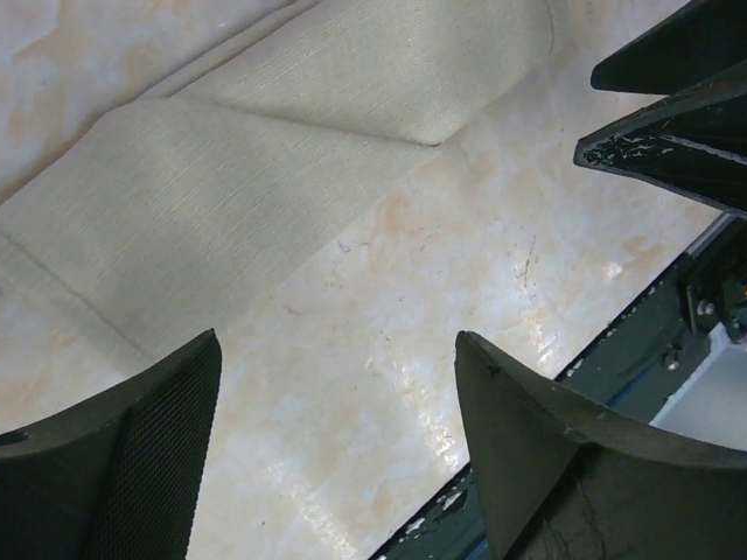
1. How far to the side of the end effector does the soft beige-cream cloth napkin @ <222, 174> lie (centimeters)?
Left: 4.7cm
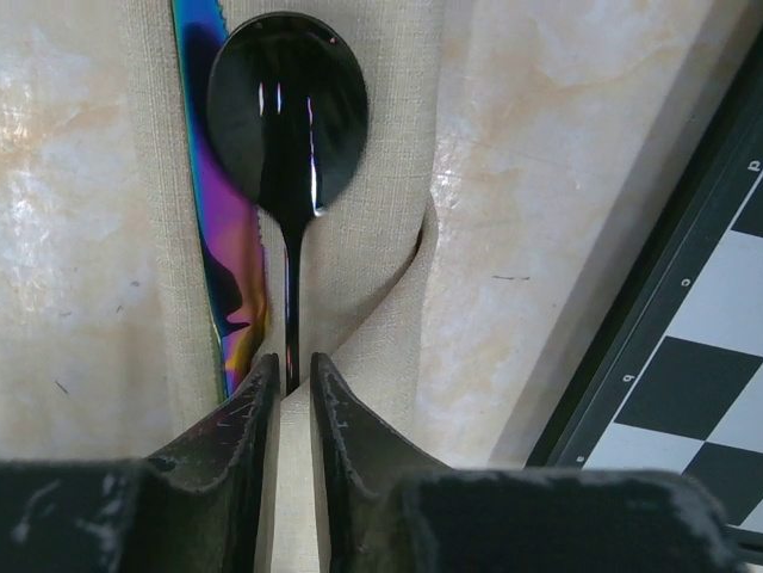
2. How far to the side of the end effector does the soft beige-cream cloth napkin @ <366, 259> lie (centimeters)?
Right: 2.1cm
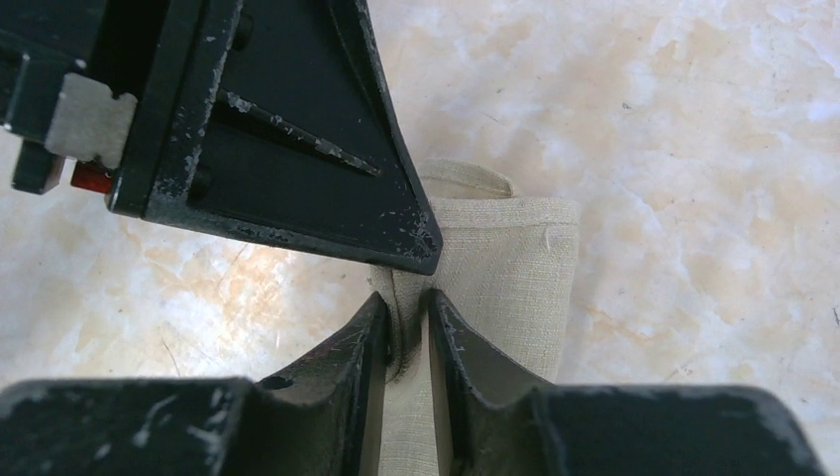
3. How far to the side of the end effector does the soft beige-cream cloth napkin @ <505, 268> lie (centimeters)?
Right: 3.8cm
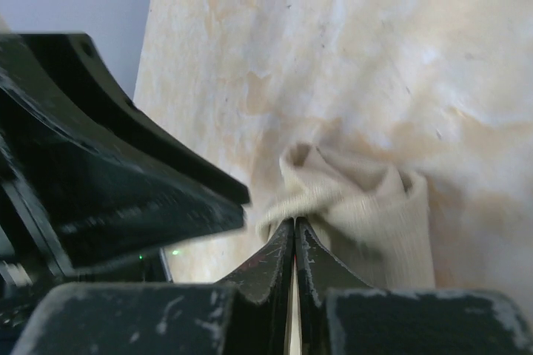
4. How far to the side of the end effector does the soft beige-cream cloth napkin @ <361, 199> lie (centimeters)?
Right: 2.6cm
